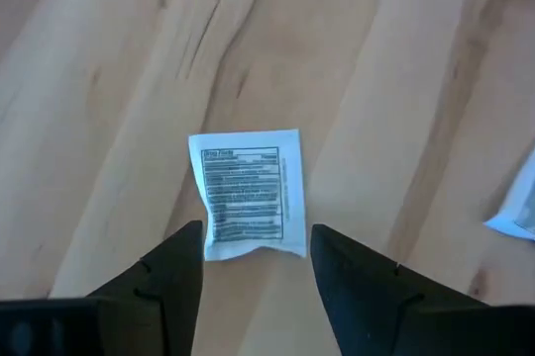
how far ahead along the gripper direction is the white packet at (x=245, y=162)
approx. 40 mm
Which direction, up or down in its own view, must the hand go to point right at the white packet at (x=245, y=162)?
up
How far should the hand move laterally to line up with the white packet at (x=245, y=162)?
left: 4 mm
